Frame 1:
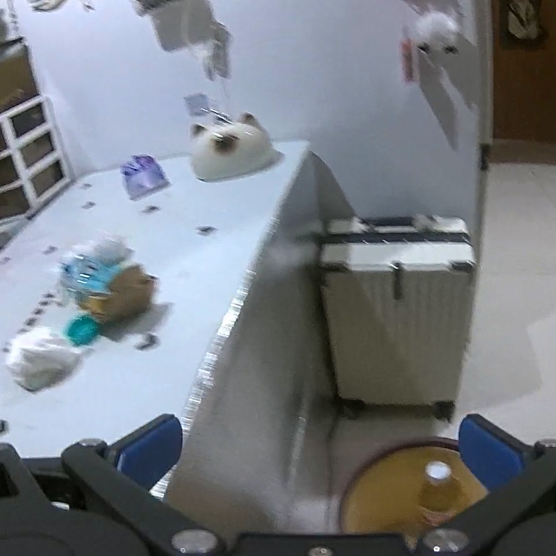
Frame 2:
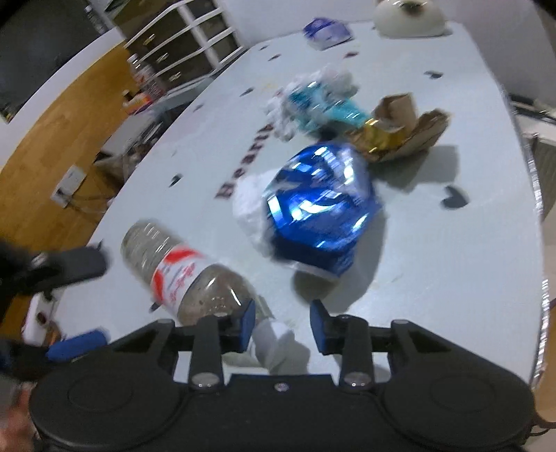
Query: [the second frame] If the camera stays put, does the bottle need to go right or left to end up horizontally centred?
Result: right
